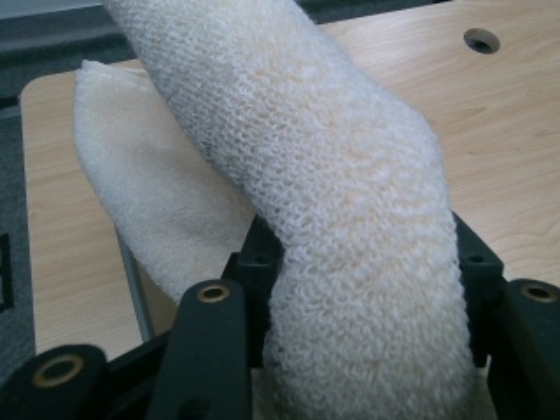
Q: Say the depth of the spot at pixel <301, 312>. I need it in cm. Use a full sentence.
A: The estimated depth of the spot at pixel <301, 312> from the camera is 7.4 cm.
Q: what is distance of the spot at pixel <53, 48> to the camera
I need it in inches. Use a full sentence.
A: From the lens, the spot at pixel <53, 48> is about 50.2 in away.
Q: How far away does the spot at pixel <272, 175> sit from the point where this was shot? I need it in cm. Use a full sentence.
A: Along the camera's viewing axis, the spot at pixel <272, 175> is 8.3 cm out.
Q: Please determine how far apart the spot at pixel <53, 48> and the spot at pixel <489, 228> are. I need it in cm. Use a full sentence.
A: The spot at pixel <53, 48> and the spot at pixel <489, 228> are 141.2 cm apart.
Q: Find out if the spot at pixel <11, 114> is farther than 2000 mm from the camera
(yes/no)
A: no
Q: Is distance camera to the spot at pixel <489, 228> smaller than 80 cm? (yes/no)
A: yes
